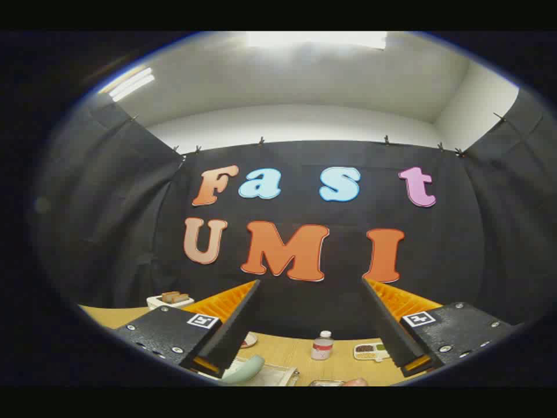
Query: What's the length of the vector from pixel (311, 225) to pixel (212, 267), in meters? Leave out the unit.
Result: 0.494
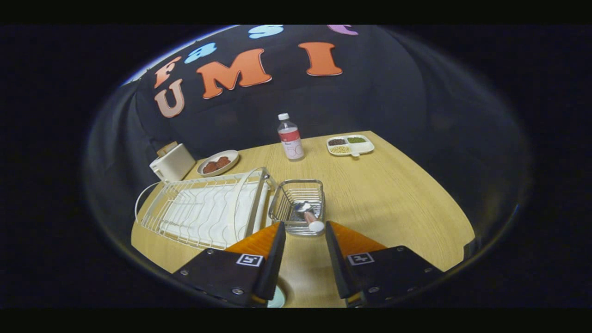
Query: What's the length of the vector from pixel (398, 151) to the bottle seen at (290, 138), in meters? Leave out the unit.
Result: 0.407
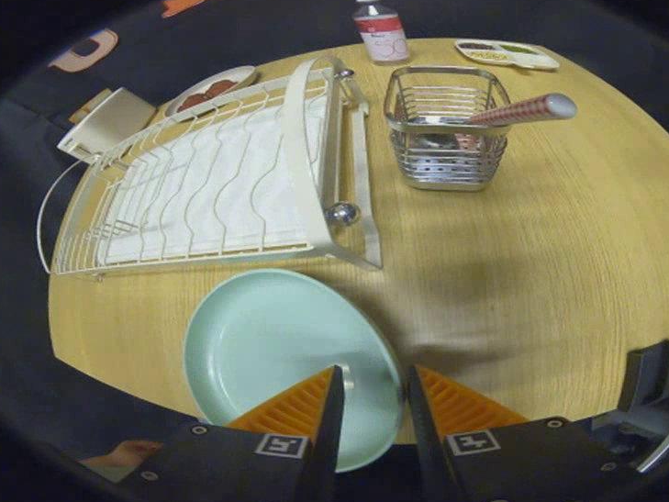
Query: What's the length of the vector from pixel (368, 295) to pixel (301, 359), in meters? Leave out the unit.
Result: 0.070
